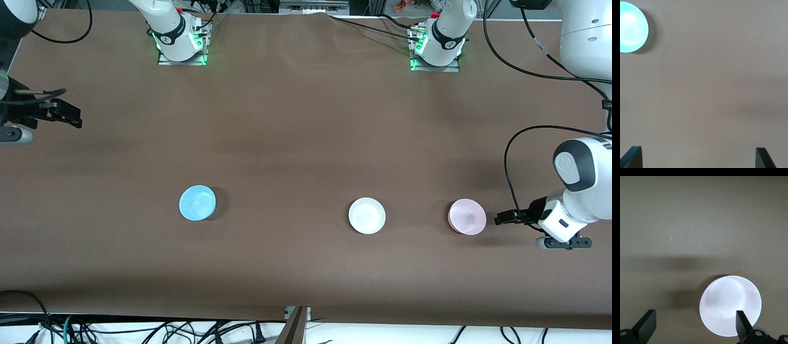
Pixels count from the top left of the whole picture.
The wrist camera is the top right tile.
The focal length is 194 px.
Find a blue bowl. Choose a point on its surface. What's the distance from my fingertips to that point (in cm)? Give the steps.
Where the fingertips would meet: pixel (700, 151), depth ≈ 16.4 cm
Blue bowl: pixel (623, 27), depth ≈ 50.7 cm
Forward = object depth − fingertip depth = 50.7 − 16.4 = 34.3 cm
Right of the fingertips ≈ -22.8 cm
Down from the fingertips ≈ -20.2 cm
Total distance = √(forward² + right² + down²) = √(34.3² + (-22.8)² + (-20.2)²) = 45.9 cm
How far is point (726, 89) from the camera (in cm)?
57.2
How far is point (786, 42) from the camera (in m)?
0.55
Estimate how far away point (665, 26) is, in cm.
51.7
